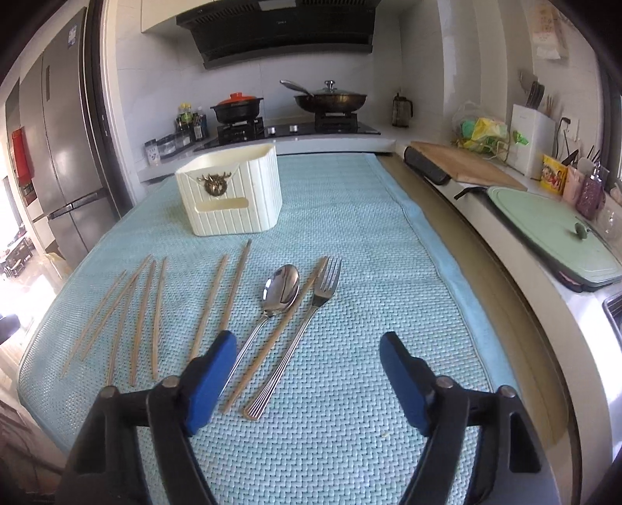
Using depth, how far is point (231, 136) from point (235, 211)? Measure in cm. Tell me briefly.
75.3 cm
For this image, determine the depth of point (307, 65). Measure in cm. Tell me briefly.
The camera is 91.8 cm from point (307, 65).
Is point (231, 136) further away from the camera than point (411, 209)? Reply YES or NO.
YES
Can you tell how far point (285, 351) is from the camera? Measure in cm. Tell me briefly.
Close to 22.1 cm.
What's the distance to point (399, 323) from the camera position? Measure in cm. Tell me briefly.
Its depth is about 23.4 cm.
Who's closer to the camera, point (237, 119) or point (235, 211)? Tell me briefly.
Closer: point (235, 211)
